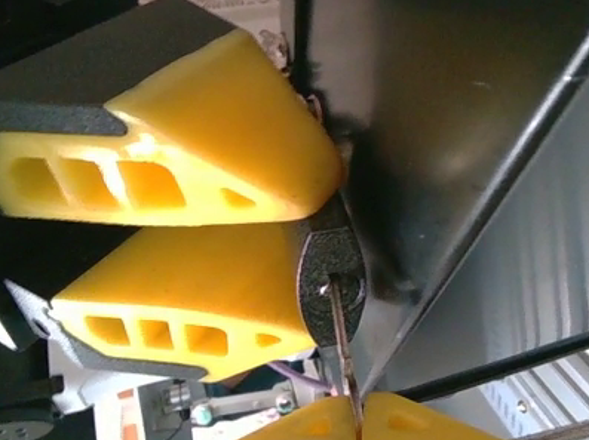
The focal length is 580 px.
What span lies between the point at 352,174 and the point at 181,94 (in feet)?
0.134

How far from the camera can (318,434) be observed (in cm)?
7.7

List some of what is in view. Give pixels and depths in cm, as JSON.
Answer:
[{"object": "padlock", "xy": [325, 265], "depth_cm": 10.6}]

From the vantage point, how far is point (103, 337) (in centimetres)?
14.0

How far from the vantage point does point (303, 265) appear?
0.105 meters

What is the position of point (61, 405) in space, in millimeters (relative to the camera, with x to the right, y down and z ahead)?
(-162, 129, 424)

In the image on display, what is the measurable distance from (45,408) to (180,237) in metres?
0.327

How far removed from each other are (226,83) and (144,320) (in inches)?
2.35

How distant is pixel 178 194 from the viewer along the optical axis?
0.356 feet

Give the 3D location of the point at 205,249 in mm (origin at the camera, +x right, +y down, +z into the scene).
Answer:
(-21, 7, 141)

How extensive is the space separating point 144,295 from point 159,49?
0.178ft

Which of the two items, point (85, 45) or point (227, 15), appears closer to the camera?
point (85, 45)

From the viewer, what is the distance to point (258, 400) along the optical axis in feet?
4.820

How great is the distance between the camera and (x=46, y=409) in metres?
0.414

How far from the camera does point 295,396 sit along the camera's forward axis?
1.488 meters

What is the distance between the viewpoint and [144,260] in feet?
0.464

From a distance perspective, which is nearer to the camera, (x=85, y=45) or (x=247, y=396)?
(x=85, y=45)

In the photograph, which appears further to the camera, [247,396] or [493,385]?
[247,396]
